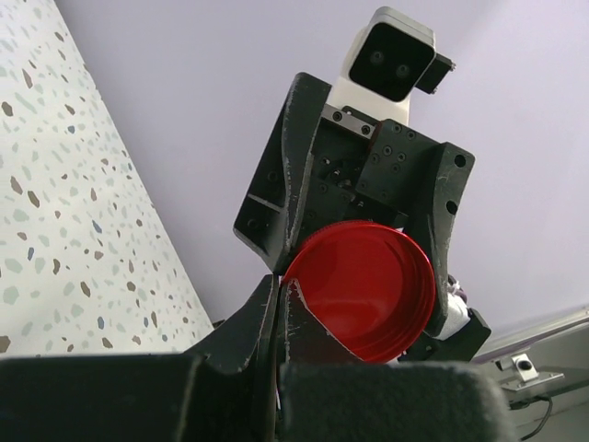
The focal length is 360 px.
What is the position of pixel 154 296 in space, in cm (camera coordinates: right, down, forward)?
(-24.0, 11.8, 58.7)

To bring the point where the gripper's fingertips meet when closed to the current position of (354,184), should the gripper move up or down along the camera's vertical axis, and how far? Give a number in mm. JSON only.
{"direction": "up", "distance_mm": 49}

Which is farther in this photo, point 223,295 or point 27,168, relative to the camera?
point 223,295

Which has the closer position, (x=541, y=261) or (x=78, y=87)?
(x=78, y=87)

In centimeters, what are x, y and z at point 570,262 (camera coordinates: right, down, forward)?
(63.1, 9.1, 83.0)

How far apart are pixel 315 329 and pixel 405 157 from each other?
157 mm

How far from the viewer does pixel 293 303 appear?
0.373 feet

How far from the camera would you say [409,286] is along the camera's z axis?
0.523 feet

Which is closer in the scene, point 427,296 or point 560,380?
point 427,296

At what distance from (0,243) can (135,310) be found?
21.4 centimetres

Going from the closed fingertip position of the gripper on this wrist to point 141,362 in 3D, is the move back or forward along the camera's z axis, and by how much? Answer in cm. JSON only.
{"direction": "back", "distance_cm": 11.5}

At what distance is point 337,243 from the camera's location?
15.0 centimetres

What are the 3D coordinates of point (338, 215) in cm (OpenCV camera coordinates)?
(2.3, -0.5, 22.1)

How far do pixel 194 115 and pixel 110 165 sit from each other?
0.648 feet

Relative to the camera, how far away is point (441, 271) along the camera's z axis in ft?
0.546

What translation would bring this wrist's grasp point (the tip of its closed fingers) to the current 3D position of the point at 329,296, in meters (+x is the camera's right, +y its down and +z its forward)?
(0.021, 0.007, 0.010)

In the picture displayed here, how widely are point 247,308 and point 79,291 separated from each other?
40.6cm

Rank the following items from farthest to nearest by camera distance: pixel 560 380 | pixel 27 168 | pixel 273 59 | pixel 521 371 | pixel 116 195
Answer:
1. pixel 521 371
2. pixel 560 380
3. pixel 273 59
4. pixel 116 195
5. pixel 27 168

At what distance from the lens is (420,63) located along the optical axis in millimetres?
215

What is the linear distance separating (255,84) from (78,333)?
20.83 inches

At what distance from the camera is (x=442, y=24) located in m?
0.685

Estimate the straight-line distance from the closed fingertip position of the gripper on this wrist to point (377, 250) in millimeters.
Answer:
44

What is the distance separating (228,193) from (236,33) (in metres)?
0.312

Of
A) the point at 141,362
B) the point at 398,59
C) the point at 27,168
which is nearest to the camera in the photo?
the point at 141,362

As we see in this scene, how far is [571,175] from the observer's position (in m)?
0.776

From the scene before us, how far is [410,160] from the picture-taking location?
0.222 m

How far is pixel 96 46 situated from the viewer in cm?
67.5
